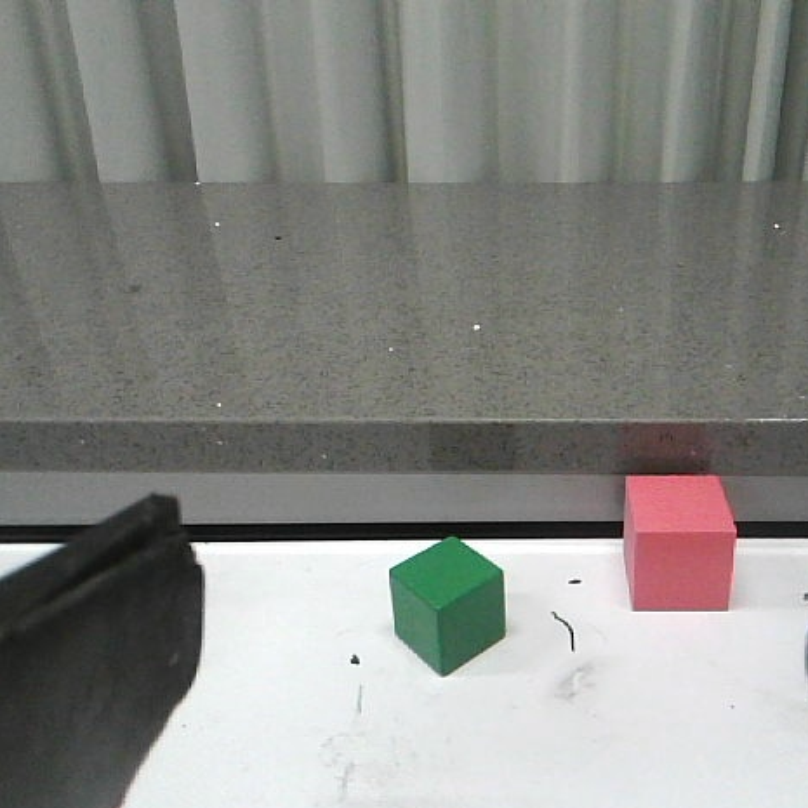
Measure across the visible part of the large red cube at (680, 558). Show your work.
True size ≈ 8.1 cm
Edges: (680, 476), (680, 609)
Apparent size = 609 - 476 = 133 px
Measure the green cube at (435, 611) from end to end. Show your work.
True size ≈ 7.4 cm
Edges: (396, 633), (503, 575)
Apparent size = √((503 - 396)² + (633 - 575)²) = 122 px
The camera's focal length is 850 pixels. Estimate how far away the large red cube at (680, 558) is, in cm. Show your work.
Distance = focal length × true size / apparent size = 850 × 8.1 / 133 = 51.8 cm
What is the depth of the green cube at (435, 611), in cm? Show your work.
Distance = focal length × true size / apparent size = 850 × 7.4 / 122 = 51.6 cm
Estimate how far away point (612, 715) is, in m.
0.456
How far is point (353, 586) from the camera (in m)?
0.548
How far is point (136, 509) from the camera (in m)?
0.087
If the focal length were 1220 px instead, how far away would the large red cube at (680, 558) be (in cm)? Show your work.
Distance = focal length × true size / apparent size = 1220 × 8.1 / 133 = 74.3 cm
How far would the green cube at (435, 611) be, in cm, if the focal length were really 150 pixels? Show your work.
Distance = focal length × true size / apparent size = 150 × 7.4 / 122 = 9.1 cm
